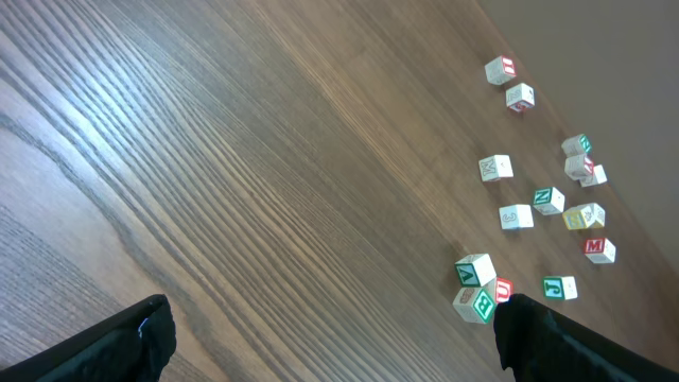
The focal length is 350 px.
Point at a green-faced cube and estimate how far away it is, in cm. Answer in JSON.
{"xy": [474, 306], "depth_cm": 37.9}
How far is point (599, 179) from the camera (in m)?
0.577
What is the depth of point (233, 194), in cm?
30.9
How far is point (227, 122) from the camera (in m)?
0.320
